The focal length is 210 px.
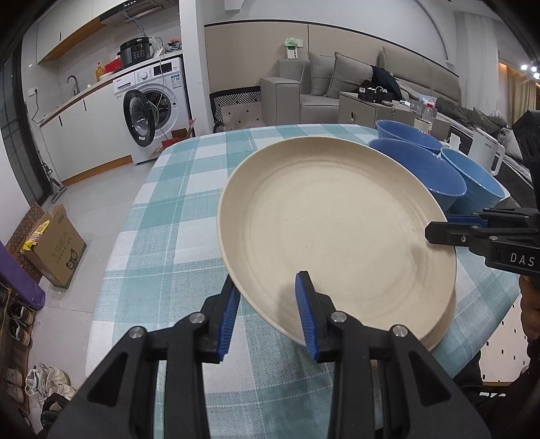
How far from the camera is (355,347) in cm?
5.8

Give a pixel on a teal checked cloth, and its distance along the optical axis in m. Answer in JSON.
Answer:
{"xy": [175, 202], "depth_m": 0.319}

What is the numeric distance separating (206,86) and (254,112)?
0.633 m

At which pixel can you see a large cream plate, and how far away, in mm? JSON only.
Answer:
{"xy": [337, 229], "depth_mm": 158}

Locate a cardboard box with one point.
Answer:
(53, 246)

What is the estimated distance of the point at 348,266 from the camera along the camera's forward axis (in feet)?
0.463

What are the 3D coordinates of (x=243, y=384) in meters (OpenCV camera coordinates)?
(-0.021, 0.132, 0.133)

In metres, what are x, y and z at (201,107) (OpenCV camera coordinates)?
(-0.535, -0.943, 1.420)

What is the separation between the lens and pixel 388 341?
0.204 feet

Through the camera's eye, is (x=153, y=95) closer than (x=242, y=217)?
No

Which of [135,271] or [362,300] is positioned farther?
[135,271]

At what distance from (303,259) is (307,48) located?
2.342 meters

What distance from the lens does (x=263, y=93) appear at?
1.681 metres

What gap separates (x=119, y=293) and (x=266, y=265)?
195 mm

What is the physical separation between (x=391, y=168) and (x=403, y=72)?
2748 millimetres

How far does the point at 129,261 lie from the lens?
229 millimetres

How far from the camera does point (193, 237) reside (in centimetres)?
25.9

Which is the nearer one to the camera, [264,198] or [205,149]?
[264,198]

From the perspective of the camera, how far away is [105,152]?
1.461 metres

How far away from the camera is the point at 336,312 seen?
79mm

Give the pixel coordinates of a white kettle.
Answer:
[486,152]
